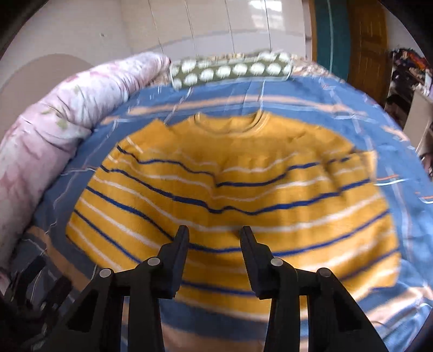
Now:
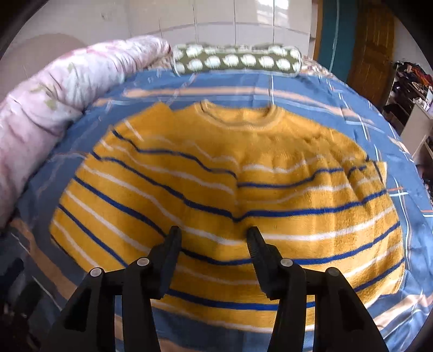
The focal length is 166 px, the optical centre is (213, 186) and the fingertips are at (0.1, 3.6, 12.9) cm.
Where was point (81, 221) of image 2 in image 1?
[93, 222]
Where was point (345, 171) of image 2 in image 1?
[323, 165]
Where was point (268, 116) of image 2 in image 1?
[254, 121]
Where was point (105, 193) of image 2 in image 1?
[113, 198]
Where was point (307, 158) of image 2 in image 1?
[283, 157]
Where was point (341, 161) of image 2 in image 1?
[320, 155]
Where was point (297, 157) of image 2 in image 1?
[275, 156]
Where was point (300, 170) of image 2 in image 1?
[274, 168]
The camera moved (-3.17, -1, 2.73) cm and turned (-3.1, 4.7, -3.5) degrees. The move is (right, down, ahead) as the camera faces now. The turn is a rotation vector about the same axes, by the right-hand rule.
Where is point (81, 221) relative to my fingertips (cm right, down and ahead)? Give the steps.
Match in image 1: (93, 222)
Lens distortion: too large to triangulate
Depth by eye ≈ 13.3 cm
Right of the camera ≈ -14.1 cm
Down from the camera ≈ 3.7 cm
From the fingertips = (right, down, depth) − fingertips = (-14.1, 3.7, 13.3) − (0.1, 3.6, 12.9) = (-14.2, 0.1, 0.4) cm
Between the fingers? no
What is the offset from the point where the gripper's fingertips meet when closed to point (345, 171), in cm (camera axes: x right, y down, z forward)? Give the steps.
Match in image 1: (323, 165)
Lens distortion: too large to triangulate
Depth by eye ≈ 13.9 cm
Right of the camera ≈ 14.5 cm
Down from the camera ≈ -1.6 cm
From the fingertips = (right, down, depth) − fingertips = (14.5, -1.6, 13.9) − (0.1, 3.6, 12.9) = (14.4, -5.2, 1.0) cm
Between the fingers? no
